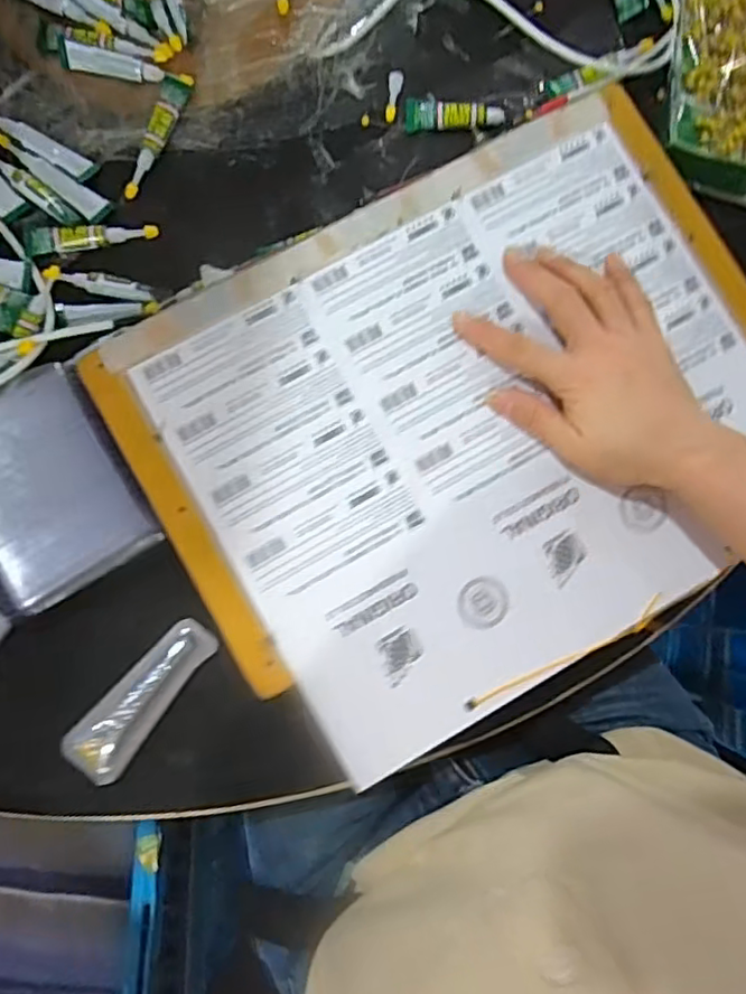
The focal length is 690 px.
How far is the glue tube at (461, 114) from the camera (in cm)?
47.2
